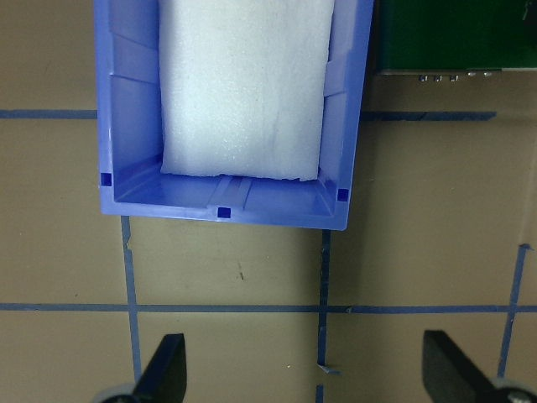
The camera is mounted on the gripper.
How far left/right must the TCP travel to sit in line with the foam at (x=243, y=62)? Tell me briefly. That's 1.6 inches to the left.
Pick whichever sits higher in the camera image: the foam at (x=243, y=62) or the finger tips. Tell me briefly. In the camera image, the foam at (x=243, y=62) appears higher than the finger tips.
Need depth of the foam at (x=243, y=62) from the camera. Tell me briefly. It's about 14.9 inches away.
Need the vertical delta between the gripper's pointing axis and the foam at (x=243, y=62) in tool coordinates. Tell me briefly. Should be 6.6 inches up.
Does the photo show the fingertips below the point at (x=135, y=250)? Yes.
